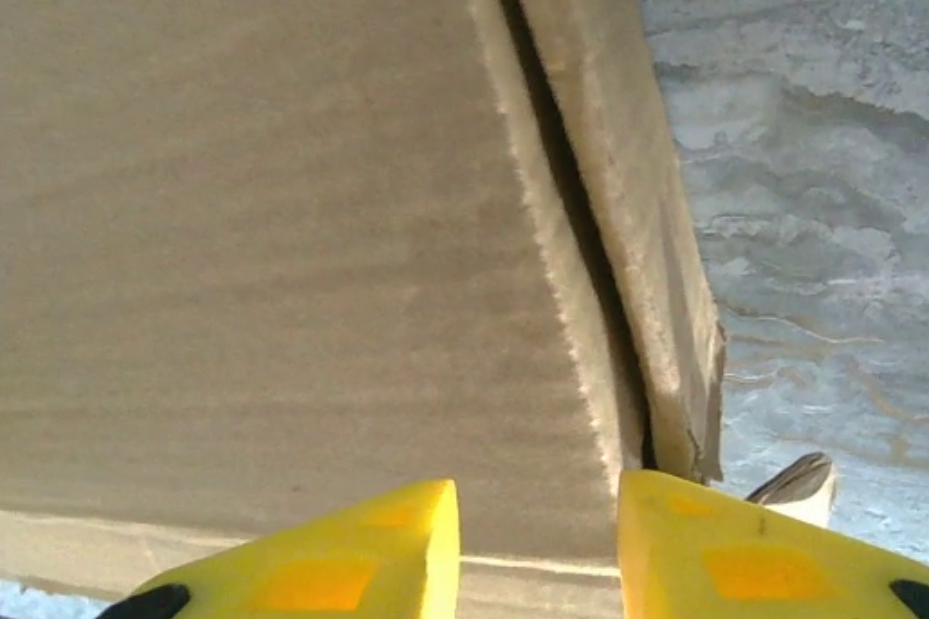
Which way should I jog the tool to line it up with the cardboard near (321, 231), left or right? Answer: left
how much further forward from the jaw tips to the cardboard near (321, 231)
No need to be exact. Answer: 4 cm
Looking at the wrist camera feed, what's the up/down separation between the cardboard near (321, 231) and the gripper's pointing line? No need to be exact. Answer: up: 2 cm
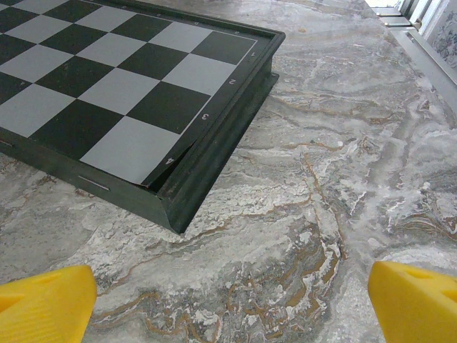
Which way should I jog the tool to line it up with the checkered board near (115, 86), left or right? Answer: left
how much further forward from the jaw tips to the checkered board near (115, 86)
No need to be exact. Answer: 13 cm
Looking at the wrist camera feed, what's the up/down separation between the checkered board near (115, 86) and the gripper's pointing line? No need to be exact. Answer: up: 4 cm
